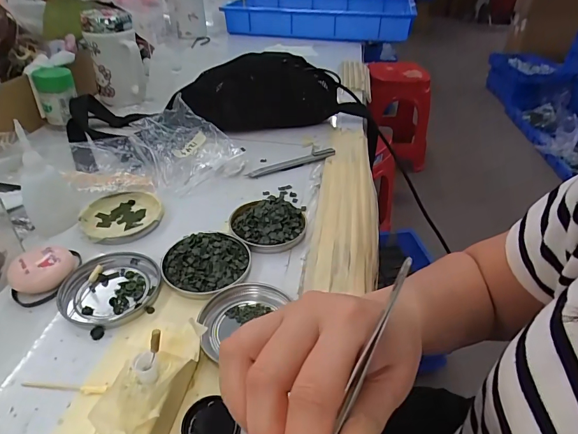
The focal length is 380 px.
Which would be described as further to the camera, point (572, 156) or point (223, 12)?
point (572, 156)

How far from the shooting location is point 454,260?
0.376 meters

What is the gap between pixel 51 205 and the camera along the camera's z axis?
372 mm

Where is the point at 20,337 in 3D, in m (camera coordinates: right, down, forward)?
(-0.203, 0.091, 0.287)

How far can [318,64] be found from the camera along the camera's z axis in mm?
1142

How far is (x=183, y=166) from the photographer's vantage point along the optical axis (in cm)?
46.2

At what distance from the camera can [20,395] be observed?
0.254m

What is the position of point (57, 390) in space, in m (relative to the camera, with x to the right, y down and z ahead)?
(-0.157, 0.117, 0.256)

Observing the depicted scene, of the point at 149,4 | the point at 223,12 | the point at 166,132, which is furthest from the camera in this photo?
the point at 223,12

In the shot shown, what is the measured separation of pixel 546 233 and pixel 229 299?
24.9cm

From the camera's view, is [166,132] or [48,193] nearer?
[48,193]

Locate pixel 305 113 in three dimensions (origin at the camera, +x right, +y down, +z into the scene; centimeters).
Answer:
(3.2, -19.7, 72.7)

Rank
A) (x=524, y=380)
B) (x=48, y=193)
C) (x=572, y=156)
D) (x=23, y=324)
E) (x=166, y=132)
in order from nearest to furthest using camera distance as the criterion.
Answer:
(x=524, y=380) → (x=23, y=324) → (x=48, y=193) → (x=166, y=132) → (x=572, y=156)

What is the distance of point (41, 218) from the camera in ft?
1.215

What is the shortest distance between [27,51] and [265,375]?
1.997 feet

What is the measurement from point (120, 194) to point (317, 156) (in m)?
0.252

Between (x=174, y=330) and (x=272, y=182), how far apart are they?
0.835ft

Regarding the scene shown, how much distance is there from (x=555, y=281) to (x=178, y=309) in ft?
0.955

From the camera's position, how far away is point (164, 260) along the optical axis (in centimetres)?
34.8

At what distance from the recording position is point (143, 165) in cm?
45.5

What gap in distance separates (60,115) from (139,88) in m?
0.133

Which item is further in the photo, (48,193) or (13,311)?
(48,193)

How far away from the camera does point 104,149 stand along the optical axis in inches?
17.79
